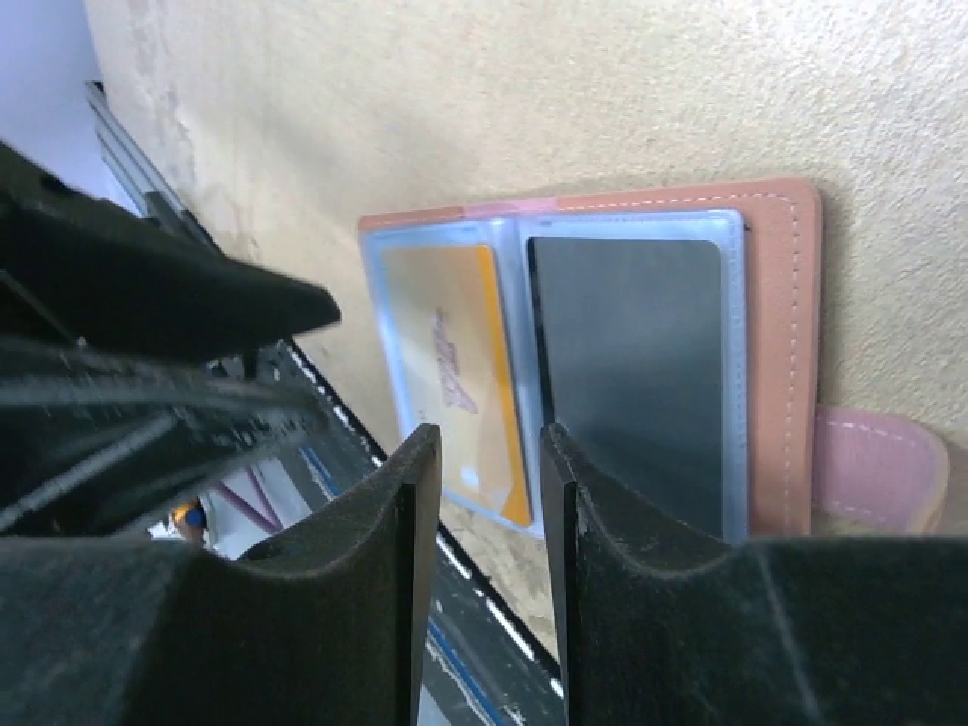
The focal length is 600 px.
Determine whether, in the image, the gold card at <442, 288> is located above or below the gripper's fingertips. above
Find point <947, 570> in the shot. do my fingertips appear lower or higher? higher
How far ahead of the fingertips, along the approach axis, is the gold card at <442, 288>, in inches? 2 in
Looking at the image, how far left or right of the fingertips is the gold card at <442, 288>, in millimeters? left by 14 mm
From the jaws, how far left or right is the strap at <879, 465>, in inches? right by 3 in
